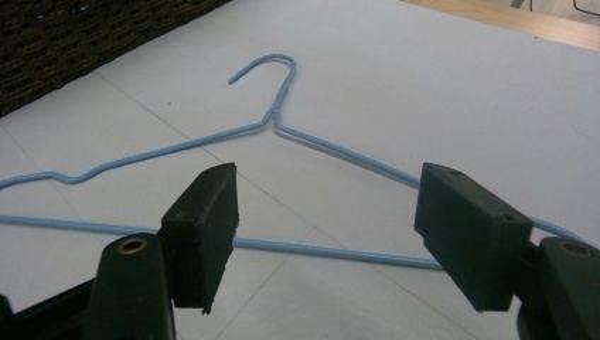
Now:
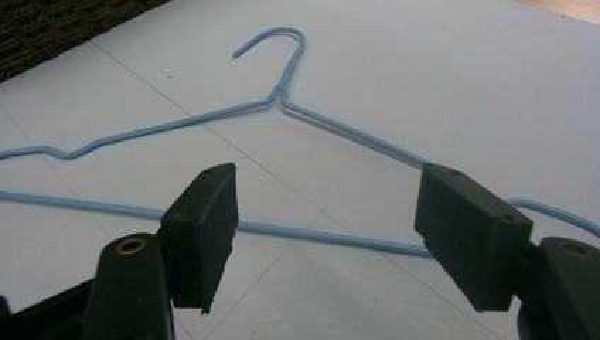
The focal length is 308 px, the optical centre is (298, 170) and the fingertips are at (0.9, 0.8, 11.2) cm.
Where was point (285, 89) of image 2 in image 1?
[278, 113]
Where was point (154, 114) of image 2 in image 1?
[156, 138]
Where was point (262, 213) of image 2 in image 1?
[258, 230]
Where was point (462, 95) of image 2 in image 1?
[444, 114]
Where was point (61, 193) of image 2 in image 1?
[67, 216]
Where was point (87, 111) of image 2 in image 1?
[91, 137]
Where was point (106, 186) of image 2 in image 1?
[110, 208]
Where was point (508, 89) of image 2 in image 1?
[487, 107]
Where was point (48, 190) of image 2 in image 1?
[55, 214]
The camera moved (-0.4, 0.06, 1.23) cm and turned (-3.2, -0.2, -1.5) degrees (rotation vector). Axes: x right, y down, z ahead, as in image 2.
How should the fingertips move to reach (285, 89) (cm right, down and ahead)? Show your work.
Same point in image 1: (278, 113)
Lens distortion: small
Without the rotation = (278, 113) rotated by (3.2, 0.2, 1.5) degrees = (281, 95)
Parallax in y = 95 − 89 = 6 px, too small to triangulate
Depth ≈ 23.8 cm
Right of the camera = (x − centre x) × depth ÷ focal length = (285 − 298) × 23.8 ÷ 308 = -1.0 cm
Down from the camera = (y − centre y) × depth ÷ focal length = (89 − 170) × 23.8 ÷ 308 = -6.3 cm
From the fingertips = (right, down, depth) − fingertips = (-1.0, -6.3, 23.8) − (0.9, 0.8, 11.2) = (-1.9, -7.1, 12.6) cm
Between the fingers? no
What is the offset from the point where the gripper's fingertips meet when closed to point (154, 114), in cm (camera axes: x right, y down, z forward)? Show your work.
Same point in image 1: (156, 138)
Lens distortion: small
Without the rotation = (156, 138) rotated by (3.2, 0.2, 1.5) degrees = (157, 117)
Parallax in x = 157 − 154 = 3 px, too small to triangulate
Depth ≈ 23.3 cm
Right of the camera = (x − centre x) × depth ÷ focal length = (154 − 298) × 23.3 ÷ 308 = -10.9 cm
Down from the camera = (y − centre y) × depth ÷ focal length = (114 − 170) × 23.3 ÷ 308 = -4.2 cm
From the fingertips = (right, down, depth) − fingertips = (-10.9, -4.2, 23.3) − (0.9, 0.8, 11.2) = (-11.8, -5.0, 12.1) cm
Between the fingers? no
